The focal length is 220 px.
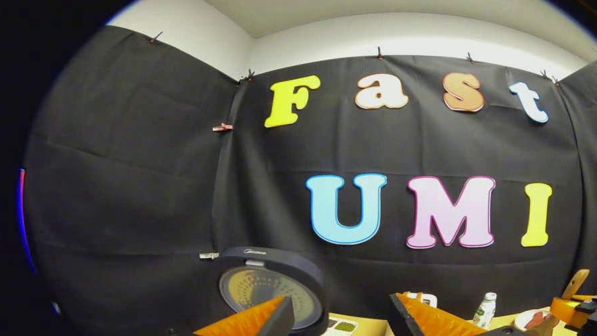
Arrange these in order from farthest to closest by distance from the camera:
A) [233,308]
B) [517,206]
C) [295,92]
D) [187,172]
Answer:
[295,92], [187,172], [517,206], [233,308]

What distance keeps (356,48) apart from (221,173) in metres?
1.13

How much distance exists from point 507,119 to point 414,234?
0.71 meters

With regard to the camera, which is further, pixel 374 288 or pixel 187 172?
pixel 187 172

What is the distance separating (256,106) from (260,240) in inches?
32.66

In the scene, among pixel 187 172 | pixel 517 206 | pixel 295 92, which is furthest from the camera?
pixel 295 92

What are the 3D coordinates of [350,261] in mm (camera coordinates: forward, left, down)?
(757, -195, 420)

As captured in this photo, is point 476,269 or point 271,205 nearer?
point 476,269

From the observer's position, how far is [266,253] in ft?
1.08

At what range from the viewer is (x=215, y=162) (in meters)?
1.13

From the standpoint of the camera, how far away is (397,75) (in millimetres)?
877

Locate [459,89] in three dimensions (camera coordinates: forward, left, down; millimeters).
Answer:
(719, -694, -451)

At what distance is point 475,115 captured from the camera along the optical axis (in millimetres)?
656

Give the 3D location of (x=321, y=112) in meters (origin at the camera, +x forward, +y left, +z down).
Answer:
(1.004, -0.100, -0.305)

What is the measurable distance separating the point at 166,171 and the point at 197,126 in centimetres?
32.7

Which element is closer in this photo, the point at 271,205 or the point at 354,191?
the point at 354,191

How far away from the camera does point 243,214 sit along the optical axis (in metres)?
1.05

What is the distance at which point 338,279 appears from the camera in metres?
0.76

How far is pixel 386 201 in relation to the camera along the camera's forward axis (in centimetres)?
75.8

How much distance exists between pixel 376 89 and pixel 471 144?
0.51 meters

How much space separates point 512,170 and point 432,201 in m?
0.38

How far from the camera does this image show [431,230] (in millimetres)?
640

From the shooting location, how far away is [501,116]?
22.87 inches
